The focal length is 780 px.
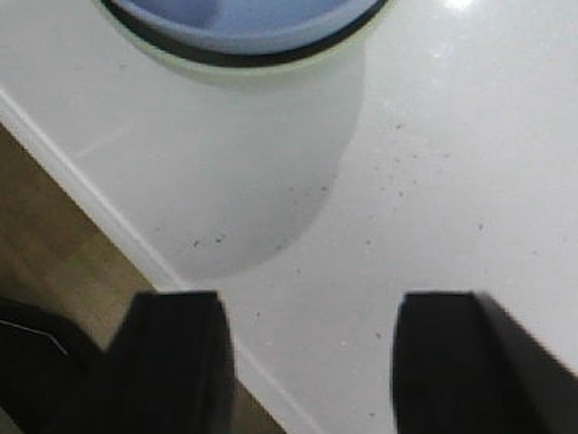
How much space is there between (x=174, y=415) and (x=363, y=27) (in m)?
0.221

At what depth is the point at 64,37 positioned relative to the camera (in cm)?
34.2

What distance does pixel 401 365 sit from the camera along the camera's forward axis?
104 millimetres

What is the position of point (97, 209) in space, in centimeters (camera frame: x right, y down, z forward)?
(-7.9, -0.3, 32.5)

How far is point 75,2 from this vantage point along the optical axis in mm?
347

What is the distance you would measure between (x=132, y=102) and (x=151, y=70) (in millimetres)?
17

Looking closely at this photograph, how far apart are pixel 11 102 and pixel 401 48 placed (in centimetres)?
17.2

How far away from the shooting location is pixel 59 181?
0.329 metres

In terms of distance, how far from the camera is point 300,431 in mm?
306

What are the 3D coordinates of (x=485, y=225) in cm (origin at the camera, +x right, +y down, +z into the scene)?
(8.1, 0.3, 32.4)

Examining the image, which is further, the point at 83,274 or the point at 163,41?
the point at 83,274

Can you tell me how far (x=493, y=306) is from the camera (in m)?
0.102

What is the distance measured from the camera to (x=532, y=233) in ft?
1.062

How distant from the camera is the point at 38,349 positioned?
962 millimetres

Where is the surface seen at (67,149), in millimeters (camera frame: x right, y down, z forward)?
(-94, -29, 330)

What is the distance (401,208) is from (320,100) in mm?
59

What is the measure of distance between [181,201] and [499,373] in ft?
0.808

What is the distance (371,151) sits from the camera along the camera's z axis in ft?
1.087

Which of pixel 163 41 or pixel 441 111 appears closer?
pixel 163 41

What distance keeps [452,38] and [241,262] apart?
138 mm

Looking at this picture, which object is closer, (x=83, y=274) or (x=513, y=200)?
(x=513, y=200)

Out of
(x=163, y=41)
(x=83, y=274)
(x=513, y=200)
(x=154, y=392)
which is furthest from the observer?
(x=83, y=274)

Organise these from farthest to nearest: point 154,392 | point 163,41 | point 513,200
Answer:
point 513,200 > point 163,41 > point 154,392
